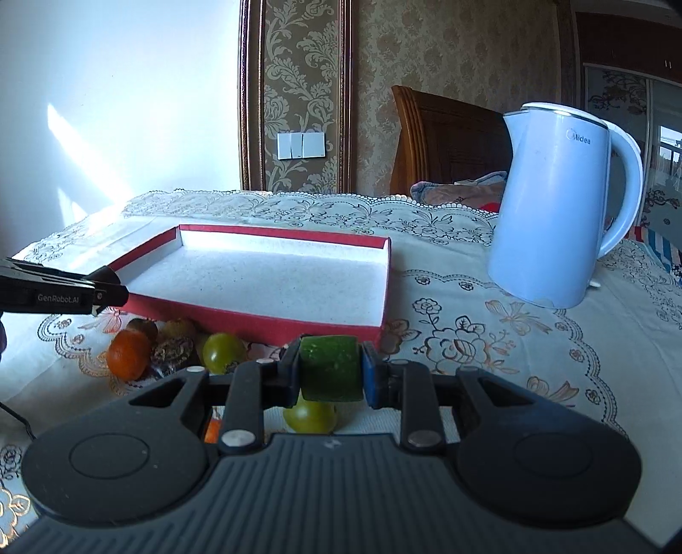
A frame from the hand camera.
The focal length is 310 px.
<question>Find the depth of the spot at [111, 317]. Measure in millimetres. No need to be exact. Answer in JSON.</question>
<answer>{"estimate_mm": 283}</answer>
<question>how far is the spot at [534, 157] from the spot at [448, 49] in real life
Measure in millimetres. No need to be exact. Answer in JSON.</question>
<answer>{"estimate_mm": 1371}</answer>
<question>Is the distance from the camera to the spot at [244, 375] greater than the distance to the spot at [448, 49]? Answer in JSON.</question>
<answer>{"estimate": false}</answer>
